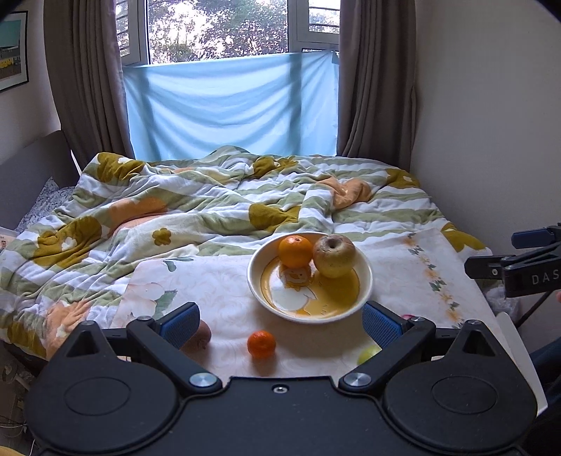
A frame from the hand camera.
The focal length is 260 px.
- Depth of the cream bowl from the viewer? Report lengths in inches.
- Looks like 15.6 inches.
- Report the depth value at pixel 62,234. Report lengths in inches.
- Roughly 29.7 inches.
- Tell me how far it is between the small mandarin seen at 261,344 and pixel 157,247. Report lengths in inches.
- Approximately 23.4 inches.
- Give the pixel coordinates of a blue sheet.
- 231,105
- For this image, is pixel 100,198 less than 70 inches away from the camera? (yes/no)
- Yes
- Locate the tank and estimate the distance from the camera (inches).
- I don't see any tank in this image.
